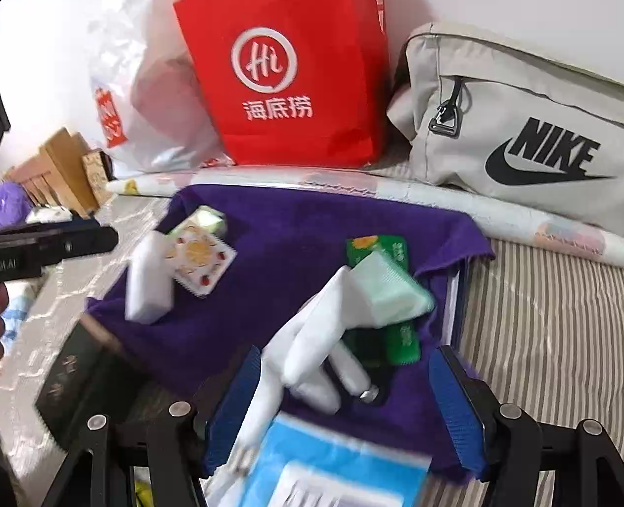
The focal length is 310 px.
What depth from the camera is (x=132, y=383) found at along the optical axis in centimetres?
22.4

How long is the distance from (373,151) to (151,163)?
333 millimetres

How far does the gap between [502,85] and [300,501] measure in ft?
1.15

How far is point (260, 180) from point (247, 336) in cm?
17.7

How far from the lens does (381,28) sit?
0.28 m

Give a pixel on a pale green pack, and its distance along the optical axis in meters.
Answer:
(388, 289), 0.223 meters

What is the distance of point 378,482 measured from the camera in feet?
0.38

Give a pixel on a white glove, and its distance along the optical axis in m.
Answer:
(312,355), 0.164 m

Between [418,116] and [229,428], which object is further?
[418,116]

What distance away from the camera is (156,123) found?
1.212ft

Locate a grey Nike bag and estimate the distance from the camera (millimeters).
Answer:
(536, 132), 206 millimeters

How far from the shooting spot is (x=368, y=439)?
0.14 metres

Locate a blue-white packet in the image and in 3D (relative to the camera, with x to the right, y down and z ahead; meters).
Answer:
(324, 503), at (0.002, 0.123, 0.113)

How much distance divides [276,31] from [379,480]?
0.39 meters

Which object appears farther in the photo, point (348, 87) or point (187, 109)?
point (187, 109)

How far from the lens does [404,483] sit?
0.11 meters

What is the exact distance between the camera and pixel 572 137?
188 mm

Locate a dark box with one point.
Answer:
[84, 379]

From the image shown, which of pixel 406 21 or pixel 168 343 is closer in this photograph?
pixel 168 343

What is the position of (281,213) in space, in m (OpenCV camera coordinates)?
(-0.033, -0.043, 0.325)

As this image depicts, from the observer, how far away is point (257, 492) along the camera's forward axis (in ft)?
0.40

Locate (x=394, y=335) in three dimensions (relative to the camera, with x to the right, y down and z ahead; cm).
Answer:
(6.1, 6.1, 21.5)
